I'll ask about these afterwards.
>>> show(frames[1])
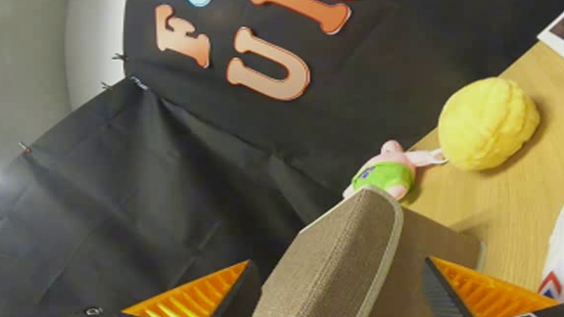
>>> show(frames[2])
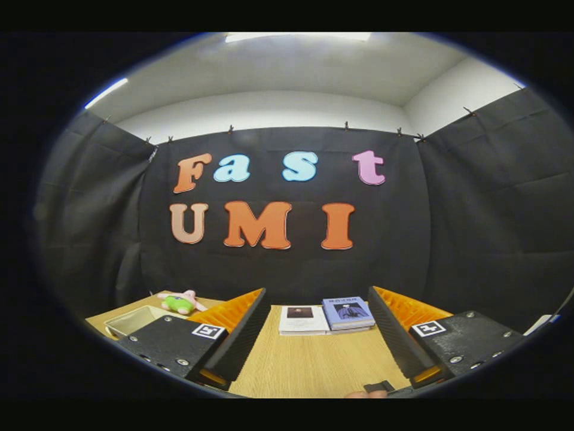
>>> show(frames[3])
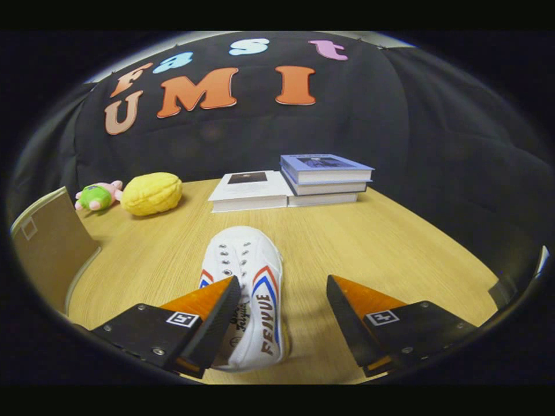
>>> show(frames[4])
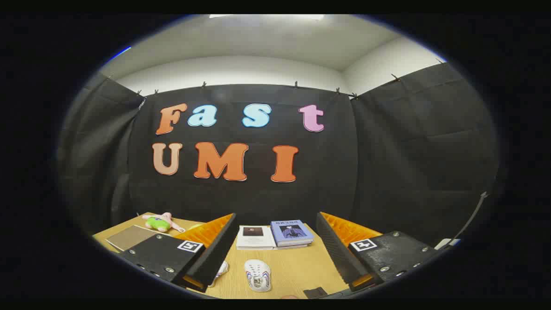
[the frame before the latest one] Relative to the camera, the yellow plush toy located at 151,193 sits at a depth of 34.1 cm.
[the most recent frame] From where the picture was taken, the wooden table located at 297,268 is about 42.5 cm away.
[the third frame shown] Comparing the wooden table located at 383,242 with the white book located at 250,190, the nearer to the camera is the wooden table.
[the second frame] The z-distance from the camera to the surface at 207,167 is 112.3 cm.
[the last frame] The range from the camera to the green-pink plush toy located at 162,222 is 53.3 cm.
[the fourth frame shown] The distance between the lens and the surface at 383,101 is 87.5 cm.
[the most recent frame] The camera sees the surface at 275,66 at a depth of 165.3 cm.
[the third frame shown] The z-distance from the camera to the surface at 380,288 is 17.1 cm.
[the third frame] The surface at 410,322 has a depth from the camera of 5.4 cm.
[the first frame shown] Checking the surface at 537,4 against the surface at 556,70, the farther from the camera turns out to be the surface at 537,4.
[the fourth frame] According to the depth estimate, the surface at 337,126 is 109.5 cm from the camera.
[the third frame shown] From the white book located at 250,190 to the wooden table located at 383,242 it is 30.5 cm.
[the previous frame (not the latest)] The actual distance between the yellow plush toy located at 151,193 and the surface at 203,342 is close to 38.2 cm.
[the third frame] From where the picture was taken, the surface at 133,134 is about 63.1 cm away.
